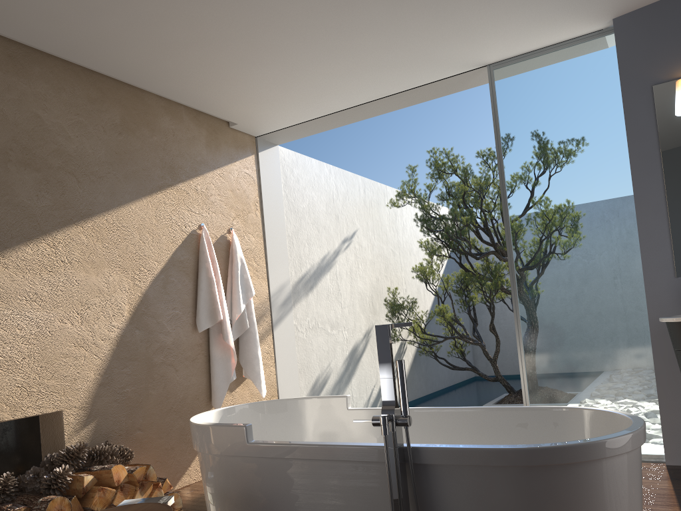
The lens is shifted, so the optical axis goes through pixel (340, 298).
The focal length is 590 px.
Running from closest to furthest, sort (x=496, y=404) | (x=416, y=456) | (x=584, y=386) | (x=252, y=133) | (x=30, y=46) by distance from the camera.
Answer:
(x=416, y=456)
(x=30, y=46)
(x=584, y=386)
(x=252, y=133)
(x=496, y=404)

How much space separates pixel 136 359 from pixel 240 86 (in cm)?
219

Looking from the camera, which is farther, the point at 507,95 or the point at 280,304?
the point at 280,304

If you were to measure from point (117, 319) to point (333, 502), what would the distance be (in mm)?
2412

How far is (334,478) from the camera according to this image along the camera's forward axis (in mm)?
2323

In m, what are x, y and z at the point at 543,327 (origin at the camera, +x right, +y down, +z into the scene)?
(1.50, 0.21, 4.34)

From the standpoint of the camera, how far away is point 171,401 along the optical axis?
4.42 metres

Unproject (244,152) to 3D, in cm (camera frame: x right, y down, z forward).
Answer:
(-90, -136, 551)

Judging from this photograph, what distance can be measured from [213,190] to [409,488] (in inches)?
142

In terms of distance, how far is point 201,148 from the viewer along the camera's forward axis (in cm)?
501

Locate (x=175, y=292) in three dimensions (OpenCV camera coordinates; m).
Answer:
(-1.28, -0.04, 4.58)

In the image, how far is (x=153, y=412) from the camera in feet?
14.0

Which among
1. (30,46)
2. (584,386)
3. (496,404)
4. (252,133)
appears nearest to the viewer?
(30,46)

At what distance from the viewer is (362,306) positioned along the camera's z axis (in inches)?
283

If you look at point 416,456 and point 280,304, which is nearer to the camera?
point 416,456

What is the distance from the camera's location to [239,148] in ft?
17.9

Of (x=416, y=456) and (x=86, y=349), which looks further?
(x=86, y=349)

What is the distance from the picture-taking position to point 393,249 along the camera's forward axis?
26.7ft

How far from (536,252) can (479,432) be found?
196 cm

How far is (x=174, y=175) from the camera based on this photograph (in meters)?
4.70

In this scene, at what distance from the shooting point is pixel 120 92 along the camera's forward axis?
4320mm

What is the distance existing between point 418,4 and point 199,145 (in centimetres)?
225

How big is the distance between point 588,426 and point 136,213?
3.34m
